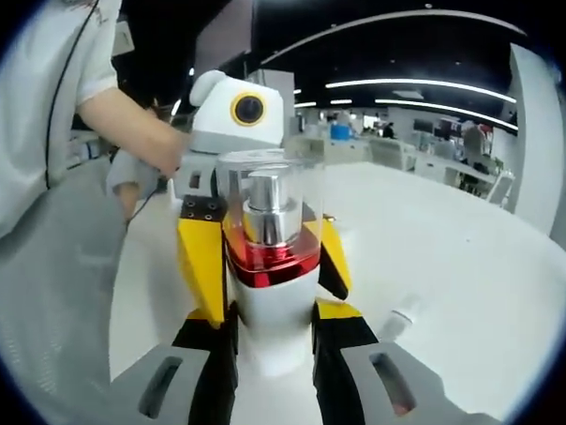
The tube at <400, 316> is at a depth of 14.5 centimetres.
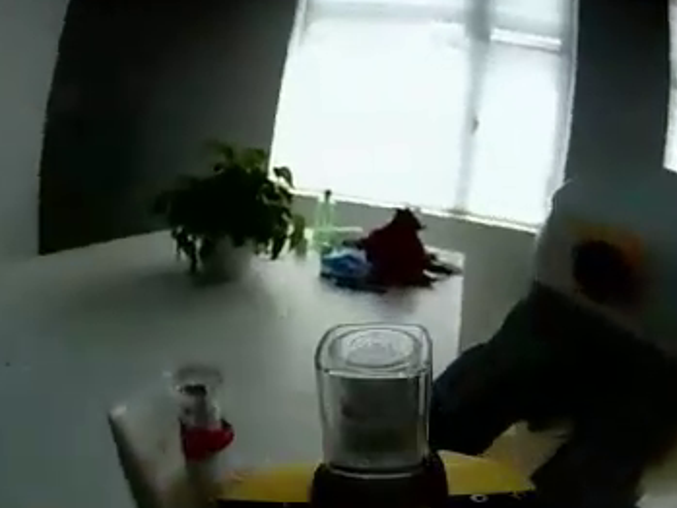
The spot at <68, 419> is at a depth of 38.8 centimetres.
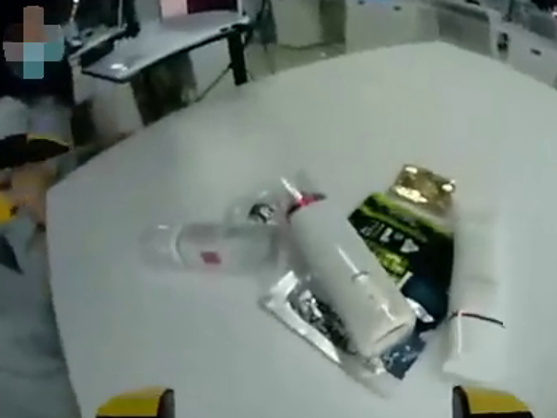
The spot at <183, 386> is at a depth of 18.6 centimetres.
